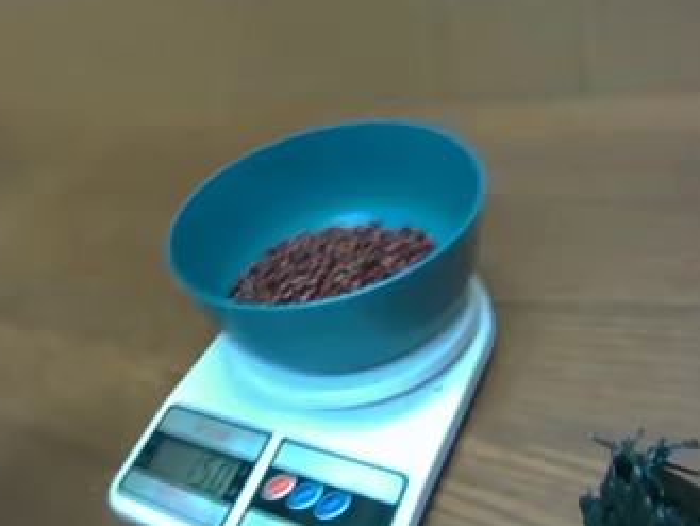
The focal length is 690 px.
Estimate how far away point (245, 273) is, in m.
0.418
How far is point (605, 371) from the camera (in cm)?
34.9
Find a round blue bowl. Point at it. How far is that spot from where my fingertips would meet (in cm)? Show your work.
Where the fingertips would meet: at (265, 487), depth ≈ 9.5 cm
Round blue bowl: at (354, 173), depth ≈ 43.0 cm
Ahead = object depth - fingertip depth = 43.0 - 9.5 = 33.5 cm
Right of the fingertips ≈ 5.5 cm
Down from the fingertips ≈ -7.2 cm
Distance = √(ahead² + right² + down²) = √(33.5² + 5.5² + (-7.2)²) = 34.7 cm
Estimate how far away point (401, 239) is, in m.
0.398
